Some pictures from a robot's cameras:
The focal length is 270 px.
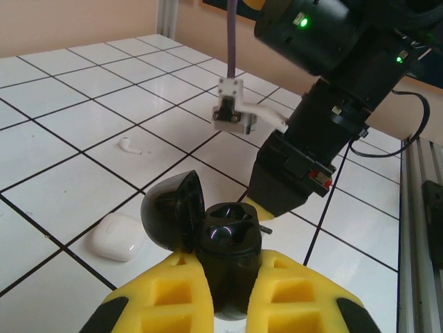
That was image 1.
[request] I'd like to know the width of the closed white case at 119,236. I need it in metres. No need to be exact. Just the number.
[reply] 0.05
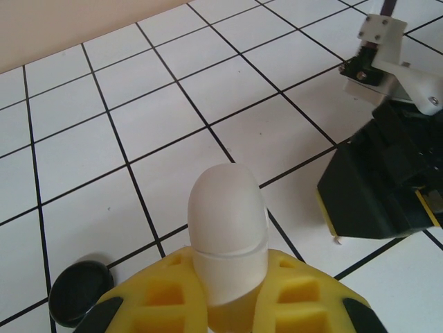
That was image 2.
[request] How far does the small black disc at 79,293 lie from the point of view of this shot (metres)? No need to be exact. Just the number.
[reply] 0.21
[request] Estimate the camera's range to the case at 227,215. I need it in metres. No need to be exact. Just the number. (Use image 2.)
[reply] 0.06
